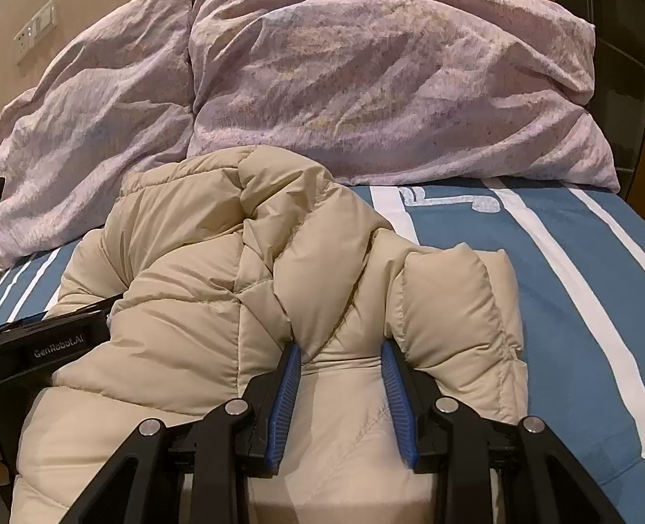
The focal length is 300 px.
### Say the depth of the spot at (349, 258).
11.9 cm

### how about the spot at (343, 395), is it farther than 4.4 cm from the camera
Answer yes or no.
yes

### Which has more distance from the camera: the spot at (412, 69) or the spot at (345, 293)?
the spot at (412, 69)

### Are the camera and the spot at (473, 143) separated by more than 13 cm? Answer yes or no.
yes

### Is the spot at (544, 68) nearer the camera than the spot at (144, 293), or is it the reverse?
the spot at (144, 293)

